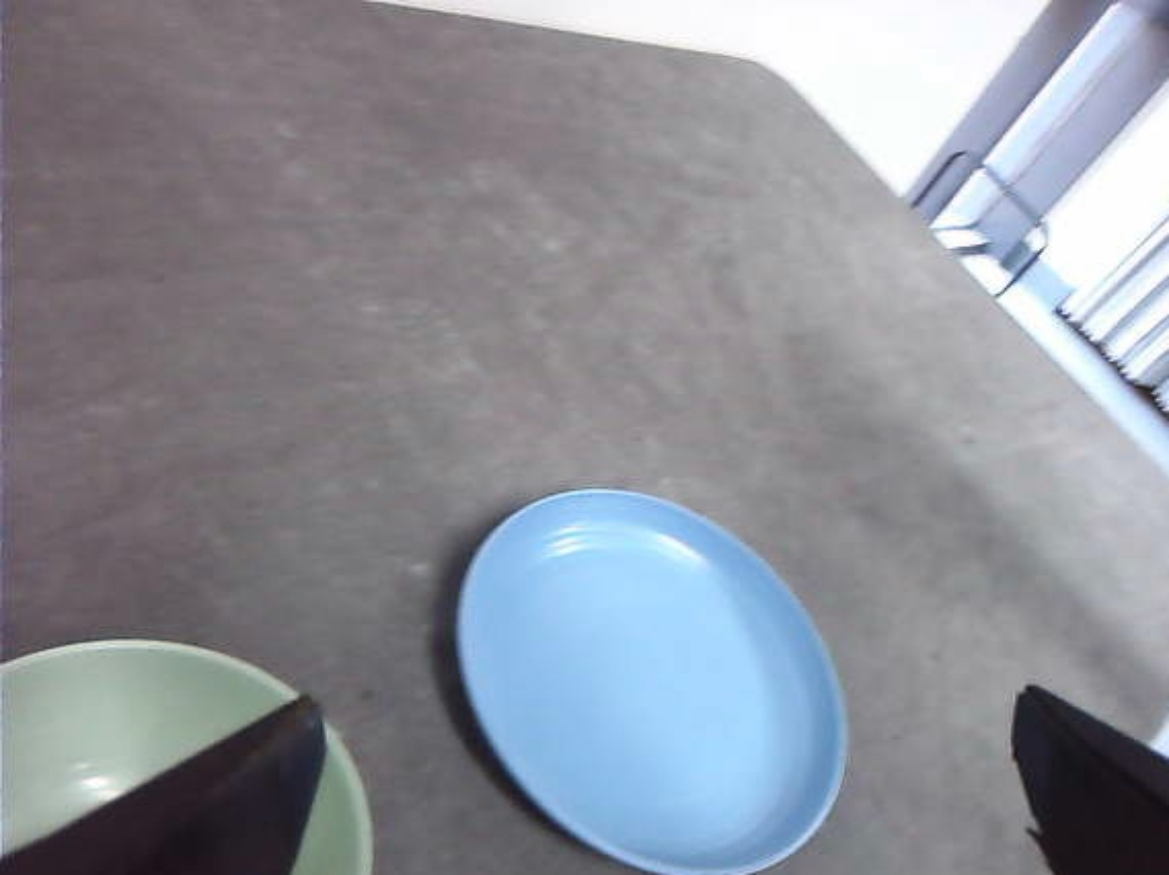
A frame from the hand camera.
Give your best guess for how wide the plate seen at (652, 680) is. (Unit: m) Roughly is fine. I'd say 0.20 meters.
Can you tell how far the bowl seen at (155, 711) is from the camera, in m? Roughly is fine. Roughly 0.31 meters from the viewpoint.
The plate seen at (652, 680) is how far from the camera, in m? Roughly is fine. Its depth is about 0.45 meters.
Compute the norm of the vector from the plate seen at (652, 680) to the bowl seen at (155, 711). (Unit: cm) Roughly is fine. That's roughly 22 centimeters.
